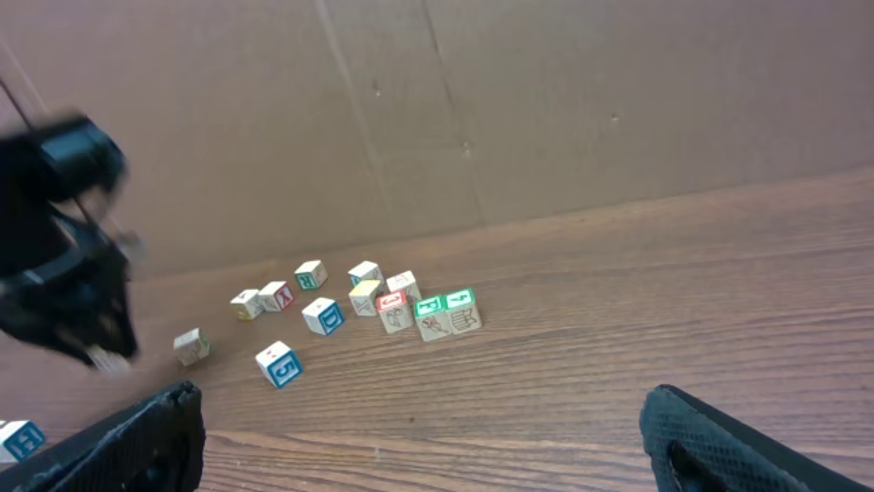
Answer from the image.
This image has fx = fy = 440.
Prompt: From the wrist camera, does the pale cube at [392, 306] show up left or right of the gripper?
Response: Left

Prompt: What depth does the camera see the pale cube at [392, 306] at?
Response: 46.4 centimeters

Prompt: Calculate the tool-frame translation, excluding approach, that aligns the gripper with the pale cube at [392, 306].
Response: Left by 4.5 centimeters and down by 18.1 centimeters

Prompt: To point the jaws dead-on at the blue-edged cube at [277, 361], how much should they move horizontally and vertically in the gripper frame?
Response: Left by 15.7 centimeters and down by 21.8 centimeters

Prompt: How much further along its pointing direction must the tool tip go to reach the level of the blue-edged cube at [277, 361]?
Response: 27.9 centimeters

